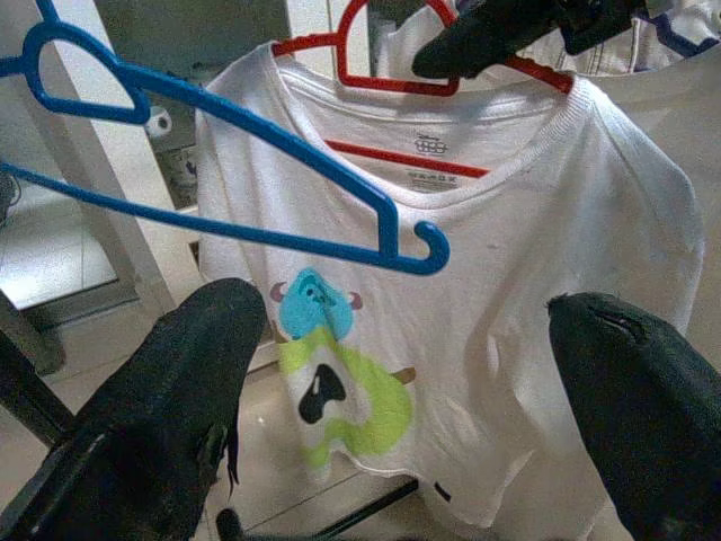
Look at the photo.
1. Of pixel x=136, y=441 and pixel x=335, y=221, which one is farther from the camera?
pixel x=335, y=221
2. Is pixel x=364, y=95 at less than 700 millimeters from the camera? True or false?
True
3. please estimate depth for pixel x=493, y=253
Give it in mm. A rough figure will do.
331
